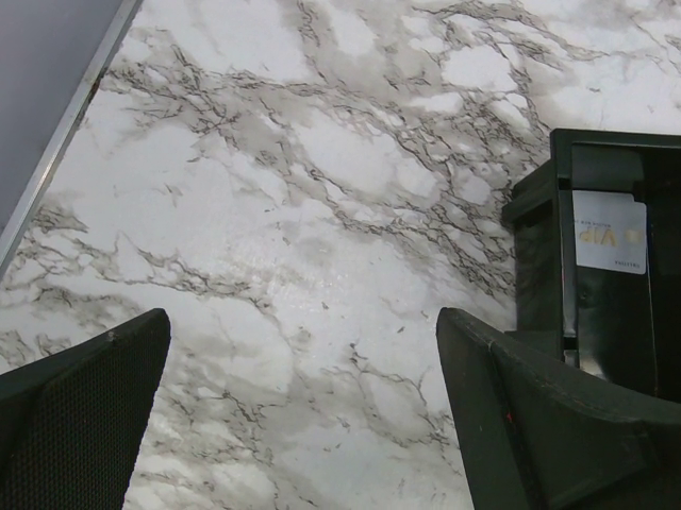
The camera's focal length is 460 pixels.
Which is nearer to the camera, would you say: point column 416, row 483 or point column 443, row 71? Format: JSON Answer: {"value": "point column 416, row 483"}
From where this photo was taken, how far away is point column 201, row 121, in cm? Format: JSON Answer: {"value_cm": 34.1}
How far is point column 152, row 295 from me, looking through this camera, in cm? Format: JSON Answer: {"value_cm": 31.7}
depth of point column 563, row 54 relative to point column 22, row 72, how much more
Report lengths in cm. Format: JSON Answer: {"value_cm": 5.2}
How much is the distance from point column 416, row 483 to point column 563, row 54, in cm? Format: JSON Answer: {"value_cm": 34.2}
